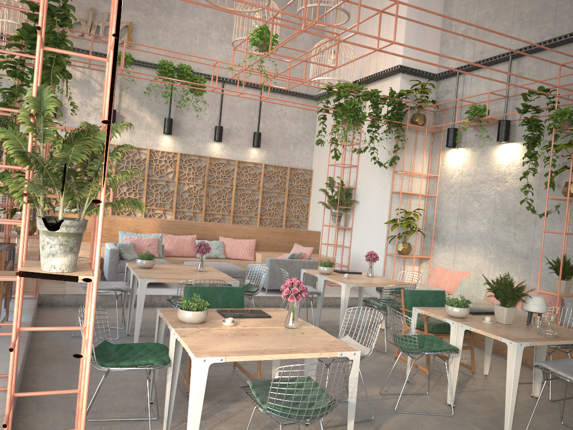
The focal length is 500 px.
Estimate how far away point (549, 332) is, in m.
4.611
